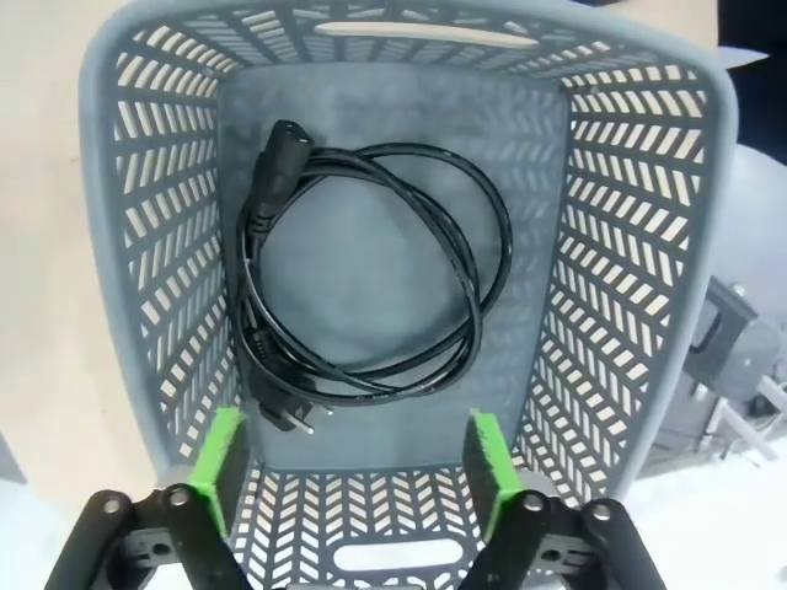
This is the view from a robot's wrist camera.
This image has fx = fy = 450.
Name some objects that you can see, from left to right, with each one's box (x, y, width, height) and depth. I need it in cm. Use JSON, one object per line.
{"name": "gray plastic basket", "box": [80, 0, 655, 589], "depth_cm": 20.1}
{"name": "black power cable", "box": [234, 120, 279, 286], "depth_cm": 19.5}

